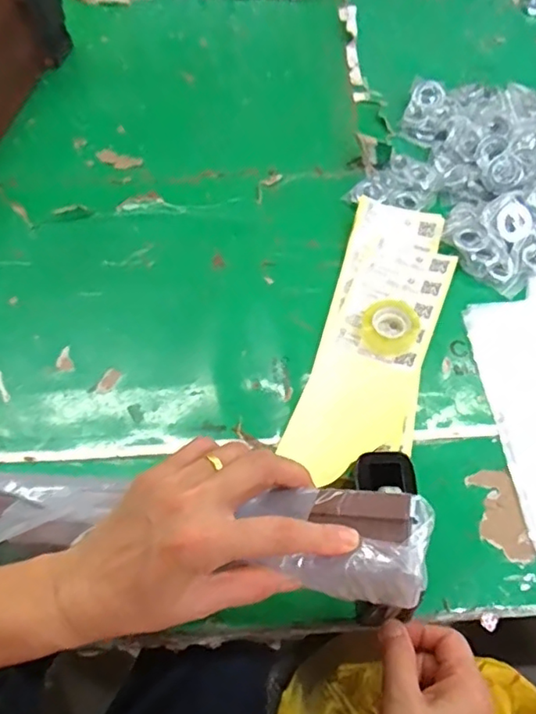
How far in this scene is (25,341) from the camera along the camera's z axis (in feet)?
1.82

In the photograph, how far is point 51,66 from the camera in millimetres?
790

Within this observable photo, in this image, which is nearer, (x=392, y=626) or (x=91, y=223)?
(x=392, y=626)

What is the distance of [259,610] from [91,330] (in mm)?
300

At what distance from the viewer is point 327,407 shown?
1.663ft

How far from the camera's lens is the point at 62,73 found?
31.10 inches

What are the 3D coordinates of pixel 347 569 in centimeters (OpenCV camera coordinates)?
(4.4, 11.8, 31.0)

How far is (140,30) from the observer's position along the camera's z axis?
844 millimetres

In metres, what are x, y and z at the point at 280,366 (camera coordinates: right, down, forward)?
(0.012, 0.013, 0.537)

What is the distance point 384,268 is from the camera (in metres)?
0.60

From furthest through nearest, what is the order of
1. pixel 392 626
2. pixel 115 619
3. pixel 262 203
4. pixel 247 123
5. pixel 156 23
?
pixel 156 23
pixel 247 123
pixel 262 203
pixel 392 626
pixel 115 619

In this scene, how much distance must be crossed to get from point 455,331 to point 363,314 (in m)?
0.09

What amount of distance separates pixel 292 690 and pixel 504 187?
2.523ft

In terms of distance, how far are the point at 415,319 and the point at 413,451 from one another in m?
0.13

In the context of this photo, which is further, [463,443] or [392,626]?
[463,443]

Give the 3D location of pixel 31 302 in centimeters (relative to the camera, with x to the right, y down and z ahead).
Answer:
(-22.0, -4.5, 58.5)

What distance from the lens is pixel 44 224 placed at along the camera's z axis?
2.101 feet

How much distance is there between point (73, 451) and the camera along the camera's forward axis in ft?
1.62

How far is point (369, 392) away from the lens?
1.713ft

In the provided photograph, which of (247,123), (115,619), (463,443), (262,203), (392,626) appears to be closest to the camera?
(115,619)

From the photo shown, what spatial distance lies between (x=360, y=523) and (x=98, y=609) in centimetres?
14.8

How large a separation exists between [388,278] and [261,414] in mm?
198

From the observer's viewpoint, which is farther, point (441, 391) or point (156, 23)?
point (156, 23)
